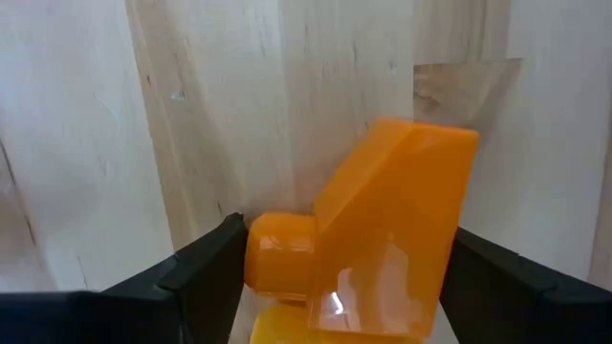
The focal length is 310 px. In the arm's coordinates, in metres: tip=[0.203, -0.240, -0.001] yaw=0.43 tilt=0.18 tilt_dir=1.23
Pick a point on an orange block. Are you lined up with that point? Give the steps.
Orange block: pixel (382, 229)
Spot straight below the gripper: (337, 228)
Offset right in the image ≈ 0.008 m
Offset up in the image ≈ 0.010 m
Image right, in the arm's axes = (cos(yaw), sin(yaw)) = (cos(0.43), sin(0.43)) = (0.909, 0.417)
Image up, in the arm's axes = (-sin(yaw), cos(yaw)) = (-0.417, 0.909)
Move = offset right × image right + offset up × image up = 0.008 × (0.909, 0.417) + 0.010 × (-0.417, 0.909) = (0.003, 0.012) m
Target = tip + move = (0.203, -0.240) + (0.003, 0.012) = (0.206, -0.228) m
Distance to move = √(0.003² + 0.012²) = 0.012 m
Lined up (within 0.02 m)? 0.012 < 0.02, so yes
